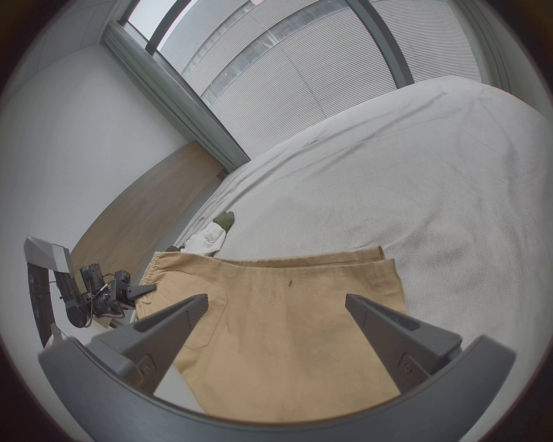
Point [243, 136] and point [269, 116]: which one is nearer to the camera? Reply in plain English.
Looking at point [243, 136] and point [269, 116], what sits nearer the lens is point [269, 116].
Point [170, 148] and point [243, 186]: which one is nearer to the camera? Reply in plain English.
Looking at point [170, 148] and point [243, 186], what sits nearer the lens is point [243, 186].
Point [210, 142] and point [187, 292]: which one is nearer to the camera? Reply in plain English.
Looking at point [210, 142] and point [187, 292], what sits nearer the lens is point [187, 292].
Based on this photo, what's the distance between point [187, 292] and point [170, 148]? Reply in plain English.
Measured point to point, point [187, 292] and point [170, 148] are 1320 mm apart.
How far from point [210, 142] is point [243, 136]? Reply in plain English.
The vector from point [243, 136] to point [210, 142] has a length of 292 mm.
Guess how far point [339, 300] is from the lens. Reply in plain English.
In camera coordinates, point [339, 300] has a depth of 142 mm.
